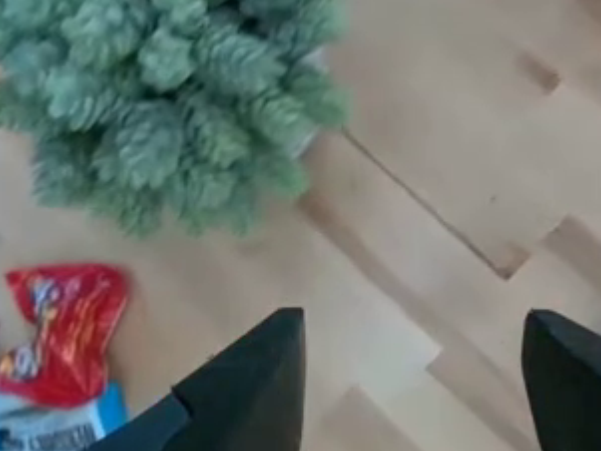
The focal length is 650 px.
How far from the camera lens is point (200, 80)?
0.227 metres

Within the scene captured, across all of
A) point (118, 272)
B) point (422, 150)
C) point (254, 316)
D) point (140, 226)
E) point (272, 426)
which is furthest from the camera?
point (118, 272)

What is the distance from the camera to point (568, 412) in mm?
86

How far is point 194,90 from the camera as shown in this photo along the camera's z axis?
9.01 inches

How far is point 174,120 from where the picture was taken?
22.3 cm

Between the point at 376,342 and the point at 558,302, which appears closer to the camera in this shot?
the point at 558,302

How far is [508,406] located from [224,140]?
0.181m

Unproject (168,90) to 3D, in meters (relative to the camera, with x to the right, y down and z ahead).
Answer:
(-0.044, -0.046, 0.228)

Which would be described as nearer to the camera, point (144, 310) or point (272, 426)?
point (272, 426)

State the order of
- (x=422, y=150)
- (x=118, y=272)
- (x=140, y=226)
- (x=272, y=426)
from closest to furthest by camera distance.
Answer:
(x=272, y=426)
(x=140, y=226)
(x=422, y=150)
(x=118, y=272)

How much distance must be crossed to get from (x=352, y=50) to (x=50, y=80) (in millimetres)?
161

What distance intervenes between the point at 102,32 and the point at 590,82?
0.688 ft

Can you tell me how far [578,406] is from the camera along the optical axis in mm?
82

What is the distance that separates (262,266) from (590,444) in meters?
0.265

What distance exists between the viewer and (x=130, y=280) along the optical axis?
14.33 inches

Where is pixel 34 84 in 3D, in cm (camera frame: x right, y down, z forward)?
(-8.4, -4.5, 21.7)

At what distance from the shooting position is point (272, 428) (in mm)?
79

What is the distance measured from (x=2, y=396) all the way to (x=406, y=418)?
0.221m

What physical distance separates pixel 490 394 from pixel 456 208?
8.9 cm

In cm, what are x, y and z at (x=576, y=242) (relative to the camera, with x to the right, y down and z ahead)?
(12.7, 0.8, 28.7)

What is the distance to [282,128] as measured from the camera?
0.758ft

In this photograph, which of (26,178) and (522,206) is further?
(26,178)

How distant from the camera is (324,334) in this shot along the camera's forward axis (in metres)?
0.326
